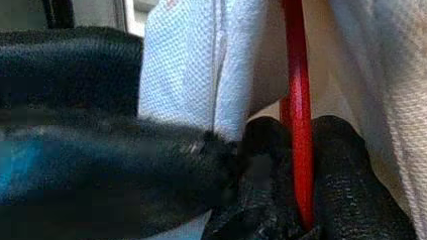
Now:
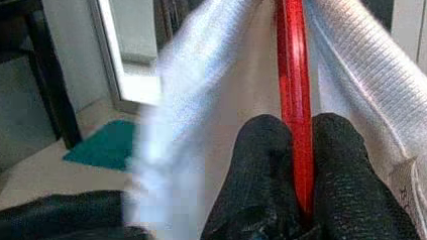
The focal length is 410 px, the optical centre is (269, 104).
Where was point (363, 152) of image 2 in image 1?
on the gripper
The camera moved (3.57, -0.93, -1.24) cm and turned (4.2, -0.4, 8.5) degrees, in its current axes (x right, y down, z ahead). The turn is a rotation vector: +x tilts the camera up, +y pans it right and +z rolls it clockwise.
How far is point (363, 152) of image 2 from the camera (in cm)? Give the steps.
In image 1: it moves with the camera, so can't triangulate
Depth ≈ 7.7 cm
